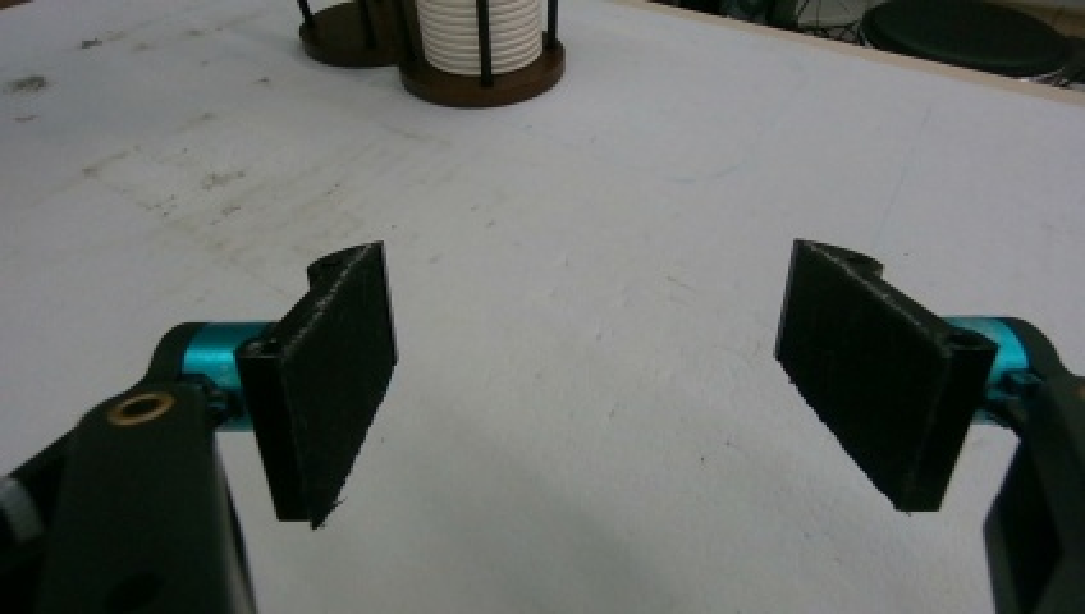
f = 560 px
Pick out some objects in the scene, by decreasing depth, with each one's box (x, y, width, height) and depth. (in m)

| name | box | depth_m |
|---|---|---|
| dark green round stool | [860, 0, 210, 82] | 0.906 |
| brown wooden cup holder | [297, 0, 269, 107] | 0.392 |

